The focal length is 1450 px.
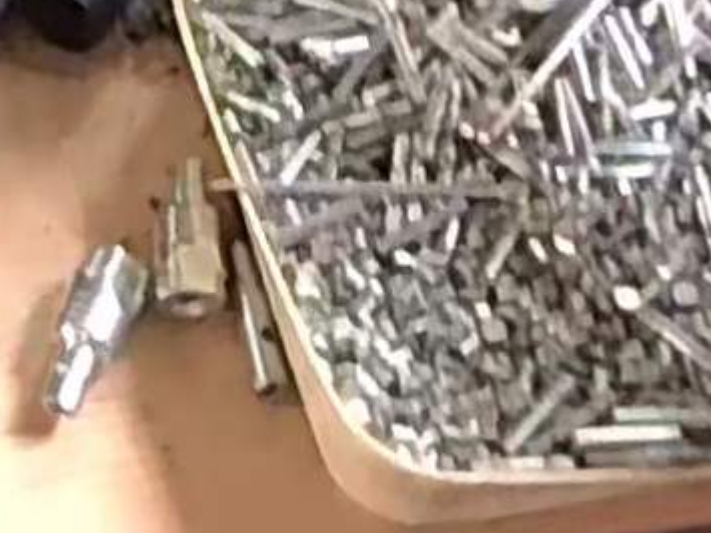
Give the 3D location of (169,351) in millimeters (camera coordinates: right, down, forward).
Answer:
(-57, 26, 446)

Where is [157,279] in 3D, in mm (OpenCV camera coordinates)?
(-61, 4, 447)

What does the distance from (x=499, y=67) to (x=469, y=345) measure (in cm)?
9.0

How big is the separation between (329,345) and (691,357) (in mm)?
98

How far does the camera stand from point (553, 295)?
0.41 m

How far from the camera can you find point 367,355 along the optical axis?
1.306ft

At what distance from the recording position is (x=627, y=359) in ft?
1.33

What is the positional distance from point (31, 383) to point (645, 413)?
178 millimetres

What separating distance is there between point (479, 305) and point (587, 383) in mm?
35

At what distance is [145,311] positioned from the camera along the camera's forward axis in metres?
0.45

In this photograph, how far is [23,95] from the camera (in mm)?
496

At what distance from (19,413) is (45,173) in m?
0.09

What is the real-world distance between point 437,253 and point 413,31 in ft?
0.25

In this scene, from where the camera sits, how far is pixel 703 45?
1.496 feet

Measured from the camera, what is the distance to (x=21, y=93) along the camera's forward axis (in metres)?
0.50

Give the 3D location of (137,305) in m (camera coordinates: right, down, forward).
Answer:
(-0.067, 0.012, 0.440)

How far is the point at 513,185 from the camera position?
0.41 m

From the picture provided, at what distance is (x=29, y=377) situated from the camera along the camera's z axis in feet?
1.43
